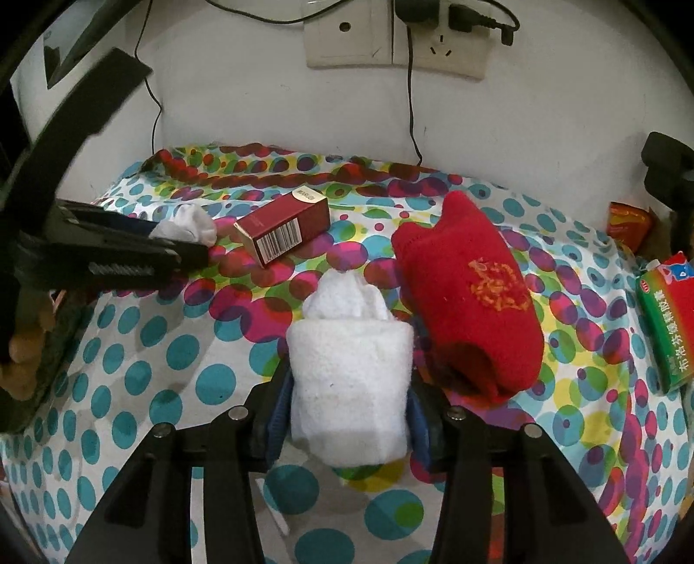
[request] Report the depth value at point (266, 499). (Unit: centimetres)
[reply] 8.8 cm.
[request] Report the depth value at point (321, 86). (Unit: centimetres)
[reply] 20.9 cm.
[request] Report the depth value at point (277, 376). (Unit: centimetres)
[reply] 9.3 cm.
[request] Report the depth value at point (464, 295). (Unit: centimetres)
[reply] 9.0 cm.
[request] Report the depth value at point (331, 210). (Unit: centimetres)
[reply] 20.9 cm.
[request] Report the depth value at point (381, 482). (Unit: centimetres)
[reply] 9.3 cm.
